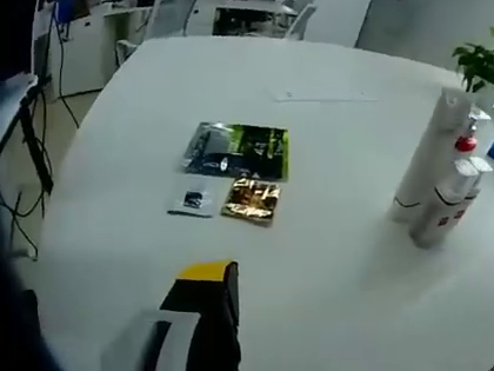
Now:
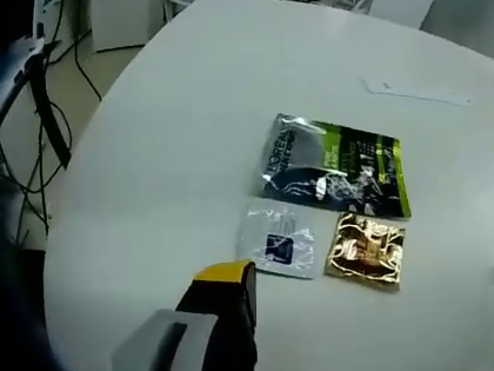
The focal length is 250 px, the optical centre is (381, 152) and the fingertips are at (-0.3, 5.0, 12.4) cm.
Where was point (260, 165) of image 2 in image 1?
[185, 154]
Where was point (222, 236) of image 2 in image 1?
[158, 197]
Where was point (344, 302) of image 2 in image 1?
[232, 231]
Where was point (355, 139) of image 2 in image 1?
[254, 133]
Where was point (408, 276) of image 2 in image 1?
[283, 215]
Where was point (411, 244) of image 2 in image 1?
[286, 196]
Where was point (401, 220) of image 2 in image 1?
[280, 181]
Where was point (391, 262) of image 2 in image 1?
[268, 205]
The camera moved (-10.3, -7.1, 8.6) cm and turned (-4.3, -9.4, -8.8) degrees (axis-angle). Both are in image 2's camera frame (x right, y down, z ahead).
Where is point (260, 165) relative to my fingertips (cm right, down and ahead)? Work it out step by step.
Match in image 1: (185, 154)
Lens distortion: too large to triangulate
Depth ≈ 23.0 cm
Right of the camera ≈ -12.1 cm
Down from the camera ≈ 1.3 cm
Offset = (right, down, depth) − fingertips = (-12.1, 1.3, 23.0) − (-0.3, 5.0, 12.4) = (-11.8, -3.7, 10.6) cm
Between the fingers? no
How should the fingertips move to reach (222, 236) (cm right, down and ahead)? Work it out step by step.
Match in image 1: (158, 197)
Lens distortion: too large to triangulate
Depth ≈ 16.4 cm
Right of the camera ≈ -12.8 cm
Down from the camera ≈ 6.7 cm
Offset = (right, down, depth) − fingertips = (-12.8, 6.7, 16.4) − (-0.3, 5.0, 12.4) = (-12.5, 1.7, 4.0) cm
Between the fingers? no
